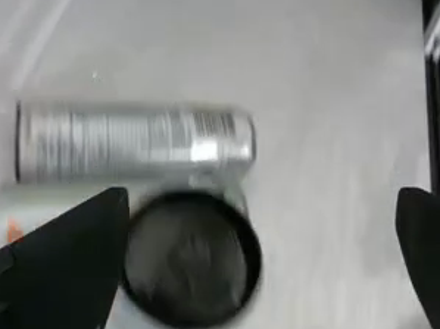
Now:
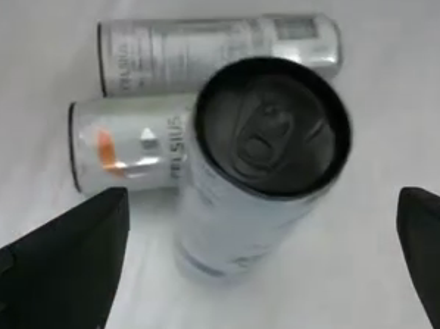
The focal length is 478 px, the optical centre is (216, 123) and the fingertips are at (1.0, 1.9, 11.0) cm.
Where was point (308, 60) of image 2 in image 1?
[225, 156]
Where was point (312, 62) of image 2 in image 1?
[229, 157]
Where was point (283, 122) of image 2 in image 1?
[201, 256]
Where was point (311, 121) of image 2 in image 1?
[227, 250]
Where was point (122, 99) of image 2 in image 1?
[38, 187]
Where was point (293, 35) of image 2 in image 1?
[212, 130]
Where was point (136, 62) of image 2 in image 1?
[54, 148]
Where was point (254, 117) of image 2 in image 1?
[174, 247]
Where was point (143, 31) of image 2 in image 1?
[64, 117]
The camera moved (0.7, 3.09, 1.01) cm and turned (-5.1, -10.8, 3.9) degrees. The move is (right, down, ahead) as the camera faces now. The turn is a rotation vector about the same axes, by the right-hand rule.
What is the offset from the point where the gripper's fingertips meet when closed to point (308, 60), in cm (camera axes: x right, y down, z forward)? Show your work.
Match in image 1: (225, 156)
Lens distortion: small
With the camera's turn undone = (225, 156) rotated by (5.1, 10.8, -3.9) degrees = (317, 110)
Shift in y = 110 - 60 = 50 px
Pixels from centre = 110 - 123 = -13 px
Depth = (focal length * move down - pixels from centre * move ahead) / shift = (478 * 3.09 - (-13) * 1.01) / 50 = (1477.02 - (-13.13)) / 50 = 1490.15 / 50 = 29.8 cm
Right of the camera = (x - centre x) * depth / focal length = (308 - 216) * 29.8 / 478 = 5.7 cm
Down from the camera = (y - centre y) * depth / focal length = (60 - 123) * 29.8 / 478 = -3.9 cm
From the fingertips = (right, down, depth) - fingertips = (5.7, -3.9, 29.8) - (1.0, 1.9, 11.0) = (4.7, -5.8, 18.8) cm
Would the fingertips close on that exact spot? no
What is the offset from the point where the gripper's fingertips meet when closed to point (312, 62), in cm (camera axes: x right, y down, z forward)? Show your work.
Match in image 1: (229, 157)
Lens distortion: small
With the camera's turn undone = (229, 157) rotated by (5.1, 10.8, -3.9) degrees = (321, 110)
Shift in y = 110 - 62 = 48 px
Pixels from centre = 110 - 123 = -13 px
Depth = (focal length * move down - pixels from centre * move ahead) / shift = (478 * 3.09 - (-13) * 1.01) / 48 = (1477.02 - (-13.13)) / 48 = 1490.15 / 48 = 31.0 cm
Right of the camera = (x - centre x) * depth / focal length = (312 - 216) * 31.0 / 478 = 6.2 cm
Down from the camera = (y - centre y) * depth / focal length = (62 - 123) * 31.0 / 478 = -4.0 cm
From the fingertips = (right, down, depth) - fingertips = (6.2, -4.0, 31.0) - (1.0, 1.9, 11.0) = (5.2, -5.9, 20.0) cm
Would the fingertips close on that exact spot? no
